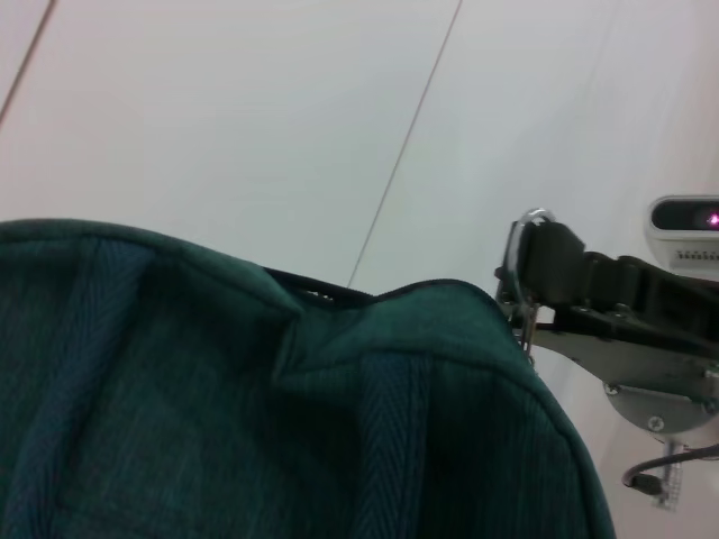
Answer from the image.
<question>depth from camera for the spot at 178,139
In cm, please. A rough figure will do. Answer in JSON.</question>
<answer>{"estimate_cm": 50}</answer>
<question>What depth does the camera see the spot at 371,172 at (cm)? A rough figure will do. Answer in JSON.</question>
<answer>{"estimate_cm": 66}</answer>
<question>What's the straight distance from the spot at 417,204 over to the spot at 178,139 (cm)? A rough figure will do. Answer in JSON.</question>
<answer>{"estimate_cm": 30}</answer>
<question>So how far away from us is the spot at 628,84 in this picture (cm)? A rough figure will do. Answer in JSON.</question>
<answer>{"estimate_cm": 104}</answer>
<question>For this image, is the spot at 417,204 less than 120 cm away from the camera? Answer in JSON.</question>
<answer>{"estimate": true}</answer>
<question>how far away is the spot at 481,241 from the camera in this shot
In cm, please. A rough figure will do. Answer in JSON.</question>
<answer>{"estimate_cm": 85}</answer>
